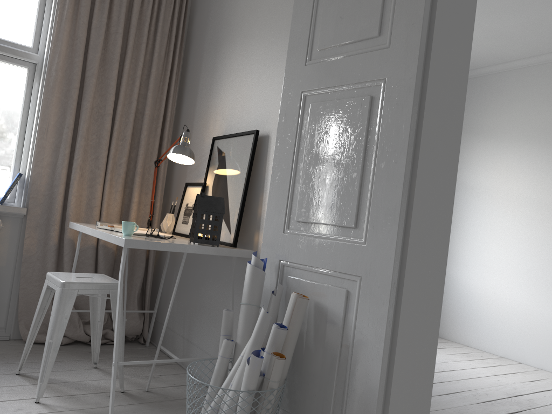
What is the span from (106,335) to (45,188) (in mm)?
1022

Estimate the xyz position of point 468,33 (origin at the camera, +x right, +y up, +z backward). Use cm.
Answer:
(72, 64, -178)

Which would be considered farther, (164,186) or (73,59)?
(164,186)

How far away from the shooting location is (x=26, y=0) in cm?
307

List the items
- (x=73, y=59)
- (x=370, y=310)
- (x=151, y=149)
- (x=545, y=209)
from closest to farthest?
(x=370, y=310) < (x=73, y=59) < (x=151, y=149) < (x=545, y=209)

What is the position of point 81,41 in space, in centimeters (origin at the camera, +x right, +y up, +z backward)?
(-124, 104, -303)

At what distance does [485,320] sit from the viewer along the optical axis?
179 inches

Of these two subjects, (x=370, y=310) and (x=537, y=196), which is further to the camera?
(x=537, y=196)

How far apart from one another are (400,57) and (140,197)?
2.15 meters

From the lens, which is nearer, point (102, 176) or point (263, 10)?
point (263, 10)

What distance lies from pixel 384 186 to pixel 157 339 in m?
2.21

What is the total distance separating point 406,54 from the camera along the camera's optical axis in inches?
65.9

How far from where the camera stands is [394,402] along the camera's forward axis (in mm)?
1626

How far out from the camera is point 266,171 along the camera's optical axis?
2.43 metres

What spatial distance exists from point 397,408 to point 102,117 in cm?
250

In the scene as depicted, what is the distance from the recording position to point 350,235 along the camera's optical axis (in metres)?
1.76

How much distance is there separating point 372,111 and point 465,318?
11.9ft

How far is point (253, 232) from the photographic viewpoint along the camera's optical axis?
2448mm

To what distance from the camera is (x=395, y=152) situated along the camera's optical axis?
1656 mm

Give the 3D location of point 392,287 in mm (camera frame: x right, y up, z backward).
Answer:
(390, -274, -1606)

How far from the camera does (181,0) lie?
3468 mm

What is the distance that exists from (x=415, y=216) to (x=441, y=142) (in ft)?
0.96

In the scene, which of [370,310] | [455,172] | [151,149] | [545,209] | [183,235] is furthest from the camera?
[545,209]
